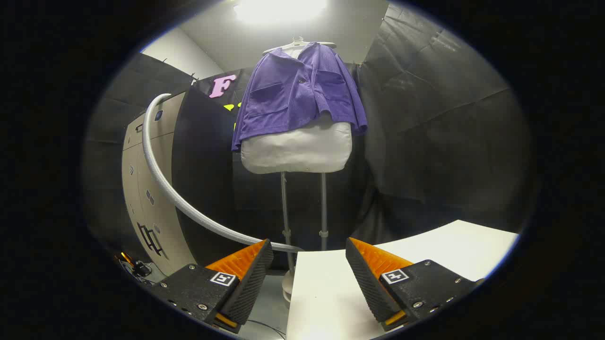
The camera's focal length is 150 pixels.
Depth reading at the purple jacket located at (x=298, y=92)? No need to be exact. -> 43 cm
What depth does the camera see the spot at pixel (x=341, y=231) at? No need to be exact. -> 90 cm
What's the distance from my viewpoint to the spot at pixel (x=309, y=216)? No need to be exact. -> 90 cm
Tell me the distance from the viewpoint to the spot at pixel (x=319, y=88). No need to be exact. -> 42 cm
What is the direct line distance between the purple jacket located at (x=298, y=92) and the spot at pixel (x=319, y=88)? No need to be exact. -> 7 cm
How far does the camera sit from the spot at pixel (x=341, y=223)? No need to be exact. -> 91 cm
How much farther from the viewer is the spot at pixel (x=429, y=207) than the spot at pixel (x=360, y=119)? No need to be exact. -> 8 cm
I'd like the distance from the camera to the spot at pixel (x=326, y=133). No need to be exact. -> 39 cm
